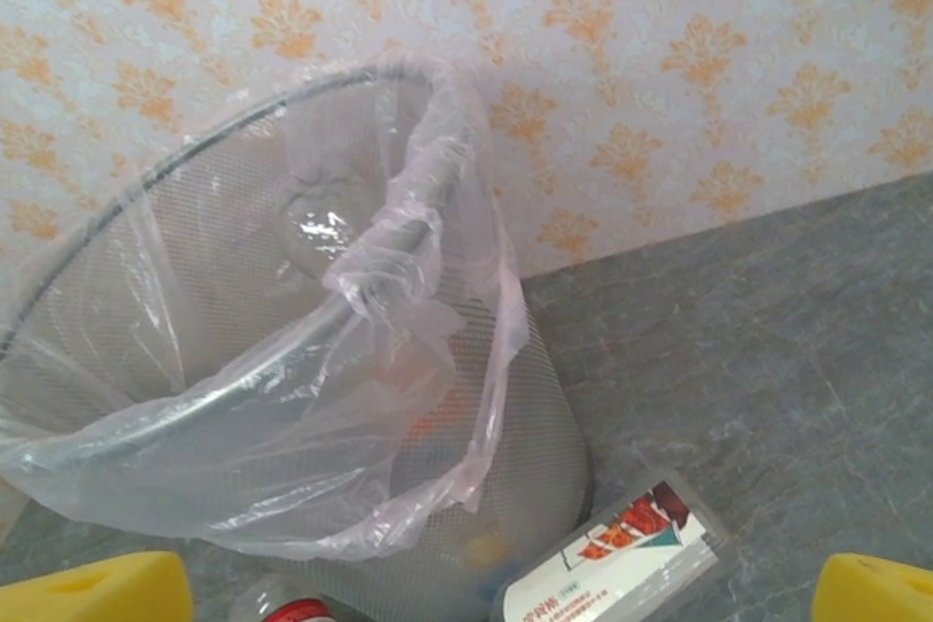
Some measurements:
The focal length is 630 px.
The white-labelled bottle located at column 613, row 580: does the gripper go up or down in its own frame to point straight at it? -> Down.
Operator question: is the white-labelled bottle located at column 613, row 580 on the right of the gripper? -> Yes.
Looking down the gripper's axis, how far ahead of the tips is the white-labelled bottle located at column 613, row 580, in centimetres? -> 17.8 centimetres.
